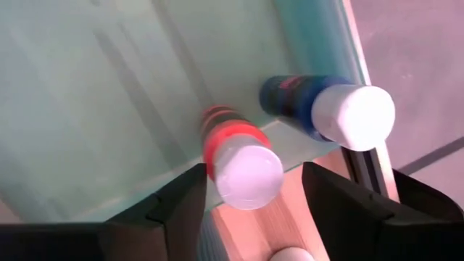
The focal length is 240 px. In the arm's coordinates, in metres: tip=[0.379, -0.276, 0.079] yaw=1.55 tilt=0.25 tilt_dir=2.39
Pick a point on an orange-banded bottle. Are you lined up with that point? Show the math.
Orange-banded bottle: pixel (239, 156)
Spot straight below the gripper: (258, 171)
Error right in the picture ≈ -0.012 m
Error up in the picture ≈ 0.012 m
Picture right, in the arm's axes = (cos(yaw), sin(yaw)) = (cos(1.55), sin(1.55)) = (0.021, 1.000)
Picture up, in the arm's axes = (-sin(yaw), cos(yaw)) = (-1.000, 0.021)
Move = error right · picture right + error up · picture up = -0.012 · (0.021, 1.000) + 0.012 · (-1.000, 0.021) = (-0.012, -0.012) m
Goal = tip + move = (0.379, -0.276) + (-0.012, -0.012) = (0.367, -0.288) m
Distance to move = √((-0.012)² + (-0.012)²) = 0.017 m
Lined up (within 0.02 m)? 0.017 < 0.02, so yes
